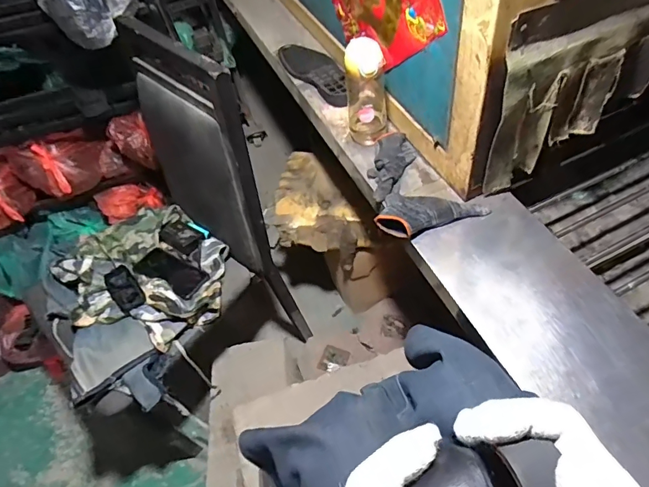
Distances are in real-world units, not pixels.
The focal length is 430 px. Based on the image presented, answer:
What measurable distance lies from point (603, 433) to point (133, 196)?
56.71 inches

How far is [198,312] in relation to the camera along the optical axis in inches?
37.91

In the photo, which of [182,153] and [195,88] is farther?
[182,153]

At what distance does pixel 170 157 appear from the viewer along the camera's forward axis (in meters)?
1.020

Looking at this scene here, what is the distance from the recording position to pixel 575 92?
2.009ft

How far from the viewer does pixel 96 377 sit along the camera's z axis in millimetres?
862

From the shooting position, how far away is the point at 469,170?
67.3 centimetres

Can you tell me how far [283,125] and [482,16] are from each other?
175.4 centimetres

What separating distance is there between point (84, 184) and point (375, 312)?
1.010 m

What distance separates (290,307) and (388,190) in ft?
1.872

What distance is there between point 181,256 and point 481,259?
72.4 centimetres

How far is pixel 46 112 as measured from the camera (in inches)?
60.98

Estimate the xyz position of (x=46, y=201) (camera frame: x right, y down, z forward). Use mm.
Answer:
(-911, -140, 1508)

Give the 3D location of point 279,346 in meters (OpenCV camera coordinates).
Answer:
(-0.119, 0.283, 1.189)

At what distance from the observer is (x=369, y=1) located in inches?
29.91

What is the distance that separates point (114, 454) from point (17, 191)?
837 millimetres

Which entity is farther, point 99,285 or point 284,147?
point 284,147

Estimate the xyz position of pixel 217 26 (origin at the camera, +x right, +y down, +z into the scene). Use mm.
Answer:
(-405, -833, 1687)

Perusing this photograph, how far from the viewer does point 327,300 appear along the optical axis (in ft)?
5.007

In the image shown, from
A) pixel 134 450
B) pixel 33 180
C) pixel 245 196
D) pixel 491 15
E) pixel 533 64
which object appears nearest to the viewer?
pixel 491 15

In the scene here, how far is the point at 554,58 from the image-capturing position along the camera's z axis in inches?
21.60

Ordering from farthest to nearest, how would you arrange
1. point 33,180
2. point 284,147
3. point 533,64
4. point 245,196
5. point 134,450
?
1. point 284,147
2. point 33,180
3. point 134,450
4. point 245,196
5. point 533,64

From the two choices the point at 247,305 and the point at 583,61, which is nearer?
the point at 583,61
